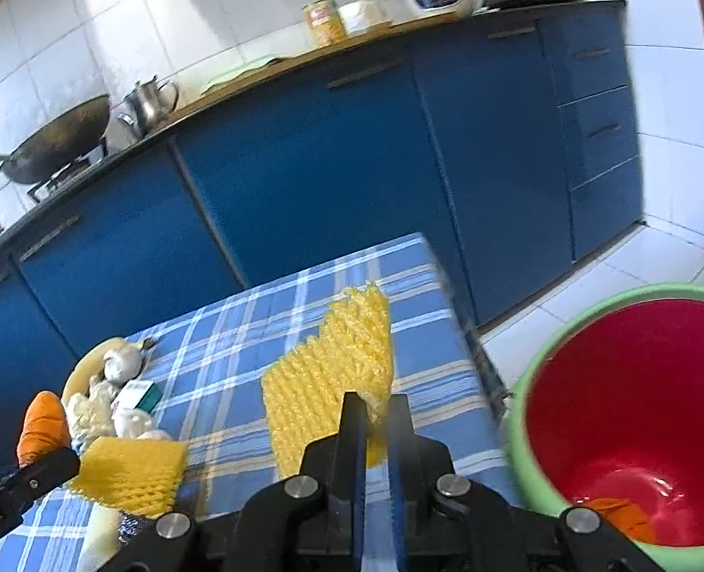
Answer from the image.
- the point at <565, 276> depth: 115.0 cm
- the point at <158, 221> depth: 68.0 cm
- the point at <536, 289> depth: 109.8 cm
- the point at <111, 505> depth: 21.0 cm
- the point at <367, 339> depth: 15.5 cm
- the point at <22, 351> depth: 64.3 cm
